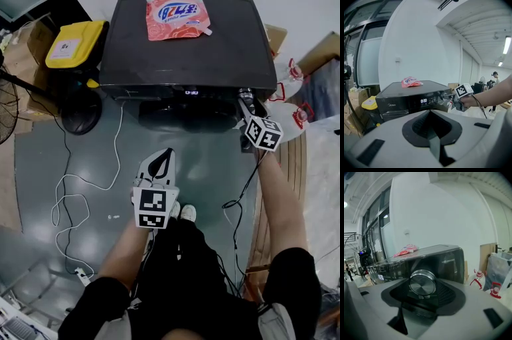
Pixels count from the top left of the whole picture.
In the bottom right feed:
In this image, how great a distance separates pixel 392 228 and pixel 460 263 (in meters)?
1.32

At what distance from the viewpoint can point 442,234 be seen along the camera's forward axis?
0.76 metres

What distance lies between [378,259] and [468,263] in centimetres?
302.1

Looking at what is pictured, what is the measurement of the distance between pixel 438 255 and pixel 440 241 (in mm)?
752

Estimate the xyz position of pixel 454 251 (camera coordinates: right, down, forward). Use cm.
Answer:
(5.6, -0.9, 9.9)

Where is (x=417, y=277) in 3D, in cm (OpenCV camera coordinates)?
(-2.1, 4.4, 9.3)

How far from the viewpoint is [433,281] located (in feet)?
0.30

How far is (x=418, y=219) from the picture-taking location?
755mm

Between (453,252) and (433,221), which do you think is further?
(433,221)

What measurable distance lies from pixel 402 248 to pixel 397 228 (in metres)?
0.81

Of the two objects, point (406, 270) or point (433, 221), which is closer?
point (406, 270)

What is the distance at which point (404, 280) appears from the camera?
0.265 feet

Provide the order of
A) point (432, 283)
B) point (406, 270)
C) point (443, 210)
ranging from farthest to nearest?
point (443, 210) → point (406, 270) → point (432, 283)

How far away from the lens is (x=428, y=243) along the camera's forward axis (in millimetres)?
839

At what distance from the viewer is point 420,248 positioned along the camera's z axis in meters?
0.88

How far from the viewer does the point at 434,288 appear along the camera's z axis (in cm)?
9.3

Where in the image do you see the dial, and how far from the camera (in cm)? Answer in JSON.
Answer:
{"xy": [422, 283], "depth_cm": 9.4}

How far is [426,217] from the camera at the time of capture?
72.8 centimetres
